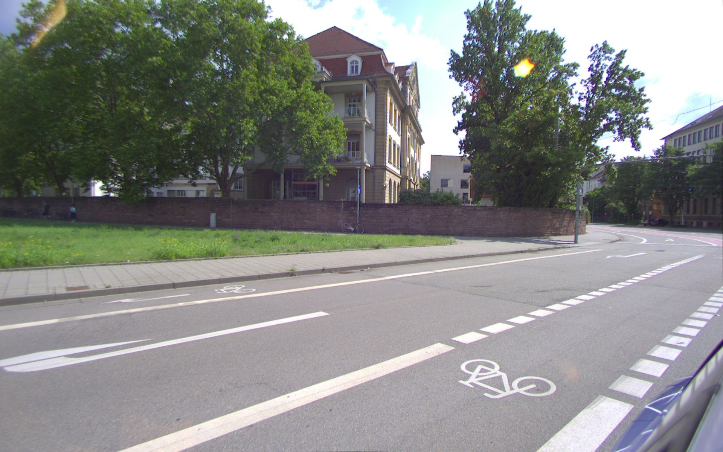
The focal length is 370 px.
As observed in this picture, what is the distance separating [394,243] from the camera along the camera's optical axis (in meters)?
17.2

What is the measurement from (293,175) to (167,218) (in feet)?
47.9

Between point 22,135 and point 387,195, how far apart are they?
33.6m

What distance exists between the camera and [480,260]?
14.2 metres

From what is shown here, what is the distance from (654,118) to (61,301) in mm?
34273

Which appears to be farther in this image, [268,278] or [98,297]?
[268,278]

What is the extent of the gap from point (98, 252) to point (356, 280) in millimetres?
8015

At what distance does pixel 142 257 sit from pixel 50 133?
31.2m

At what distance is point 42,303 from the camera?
6479 mm

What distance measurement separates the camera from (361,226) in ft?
90.5

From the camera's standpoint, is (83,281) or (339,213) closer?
(83,281)

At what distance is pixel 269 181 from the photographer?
43.5 metres

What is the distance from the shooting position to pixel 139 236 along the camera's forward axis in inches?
669

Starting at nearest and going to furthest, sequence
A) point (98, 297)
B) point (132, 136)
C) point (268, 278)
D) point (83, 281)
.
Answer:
point (98, 297), point (83, 281), point (268, 278), point (132, 136)

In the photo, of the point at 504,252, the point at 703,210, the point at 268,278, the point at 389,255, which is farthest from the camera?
the point at 703,210

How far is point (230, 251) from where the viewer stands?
40.1ft

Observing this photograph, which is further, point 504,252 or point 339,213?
point 339,213

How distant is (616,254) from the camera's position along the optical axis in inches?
671

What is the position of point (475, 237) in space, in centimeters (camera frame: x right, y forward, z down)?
(817, 2576, 104)

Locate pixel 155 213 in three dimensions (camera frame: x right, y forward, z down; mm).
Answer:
(-17401, 32291, -738)

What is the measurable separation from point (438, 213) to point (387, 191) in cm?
1377

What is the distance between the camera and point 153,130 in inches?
1013

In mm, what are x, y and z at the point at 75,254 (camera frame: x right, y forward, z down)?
(-7809, 10393, 865)
